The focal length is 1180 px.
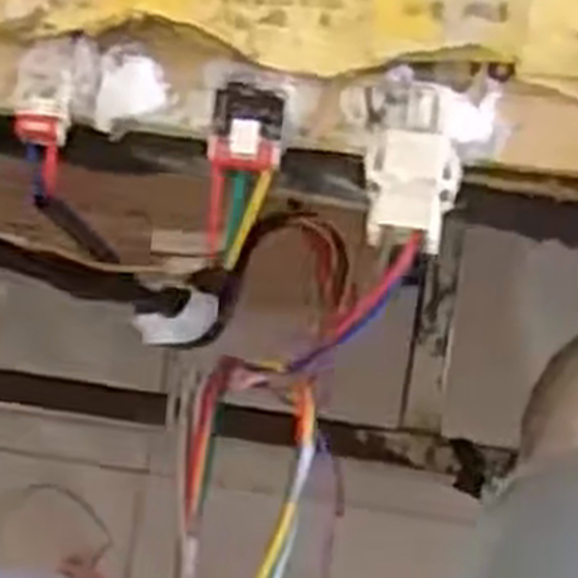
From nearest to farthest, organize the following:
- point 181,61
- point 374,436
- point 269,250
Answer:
1. point 181,61
2. point 269,250
3. point 374,436

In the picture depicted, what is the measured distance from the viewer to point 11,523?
3.556 ft

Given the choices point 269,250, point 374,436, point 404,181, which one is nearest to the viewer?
point 404,181

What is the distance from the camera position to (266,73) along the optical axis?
34.9 cm

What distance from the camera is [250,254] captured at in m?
0.557

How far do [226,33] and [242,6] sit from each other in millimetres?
11

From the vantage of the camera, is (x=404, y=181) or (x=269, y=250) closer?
(x=404, y=181)

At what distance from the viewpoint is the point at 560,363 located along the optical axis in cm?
83.4

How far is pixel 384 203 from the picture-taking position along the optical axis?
326 mm

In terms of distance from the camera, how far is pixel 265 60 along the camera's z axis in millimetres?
350

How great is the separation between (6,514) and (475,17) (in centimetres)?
84.7

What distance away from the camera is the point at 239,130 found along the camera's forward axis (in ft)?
1.123

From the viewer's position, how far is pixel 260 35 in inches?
13.94

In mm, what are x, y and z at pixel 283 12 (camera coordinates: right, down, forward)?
(-2, -84, 359)

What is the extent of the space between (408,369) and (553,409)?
12.0cm

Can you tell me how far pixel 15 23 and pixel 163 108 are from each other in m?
0.055

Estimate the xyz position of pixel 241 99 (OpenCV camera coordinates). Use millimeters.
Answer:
(-14, -55, 344)

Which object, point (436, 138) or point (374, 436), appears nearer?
point (436, 138)

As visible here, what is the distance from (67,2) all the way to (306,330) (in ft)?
0.838

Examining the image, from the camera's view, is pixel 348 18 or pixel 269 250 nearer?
pixel 348 18

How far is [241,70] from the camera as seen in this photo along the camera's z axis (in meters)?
0.349

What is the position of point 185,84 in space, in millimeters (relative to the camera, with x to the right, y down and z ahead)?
(-31, -62, 357)

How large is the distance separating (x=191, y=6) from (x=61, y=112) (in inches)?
2.02
